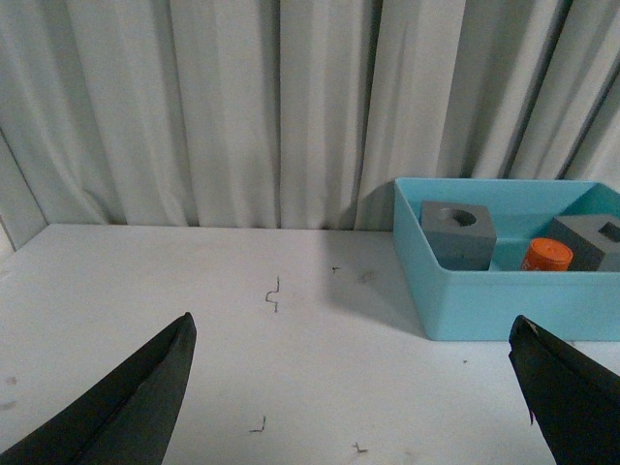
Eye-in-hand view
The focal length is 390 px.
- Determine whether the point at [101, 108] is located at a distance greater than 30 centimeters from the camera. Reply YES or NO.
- YES
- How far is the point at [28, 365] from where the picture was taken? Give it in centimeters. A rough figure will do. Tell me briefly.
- In camera coordinates, the point at [28, 365] has a depth of 39 centimeters.
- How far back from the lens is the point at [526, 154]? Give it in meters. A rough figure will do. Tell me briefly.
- The point at [526, 154] is at a depth of 0.56 meters.
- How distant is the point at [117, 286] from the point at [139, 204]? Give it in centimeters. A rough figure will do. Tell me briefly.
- The distance separating the point at [139, 204] and the point at [117, 286] is roughly 15 centimeters.
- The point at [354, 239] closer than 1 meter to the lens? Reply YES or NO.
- YES
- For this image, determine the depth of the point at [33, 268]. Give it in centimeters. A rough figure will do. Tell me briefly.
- The camera is separated from the point at [33, 268] by 53 centimeters.
